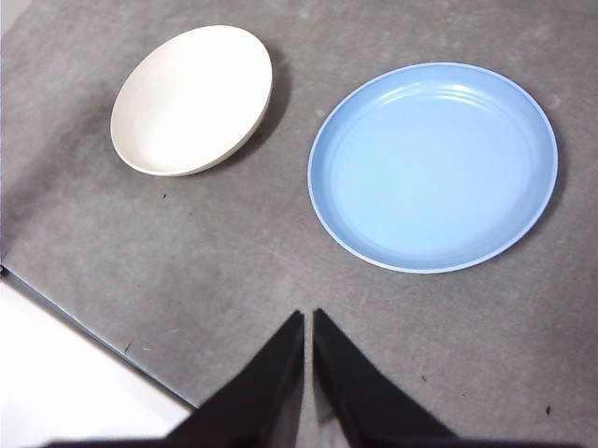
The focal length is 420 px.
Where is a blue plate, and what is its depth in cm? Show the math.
Pixel: (433, 167)
Endpoints: (308, 168), (556, 168)
Apparent size = 556 - 308 = 248 px
Physical size ≈ 19.8 cm
Distance = focal length · physical size / apparent size = 420 · 19.8 / 248 = 33.5 cm
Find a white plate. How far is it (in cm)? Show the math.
Pixel: (192, 103)
Endpoints: (130, 165), (256, 38)
Apparent size = √((256 - 130)² + (165 - 38)²) = 179 px
Physical size ≈ 19.6 cm
Distance = focal length · physical size / apparent size = 420 · 19.6 / 179 = 46.0 cm
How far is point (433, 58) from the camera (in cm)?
42.0
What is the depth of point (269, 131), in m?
0.448
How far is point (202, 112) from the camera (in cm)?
48.1
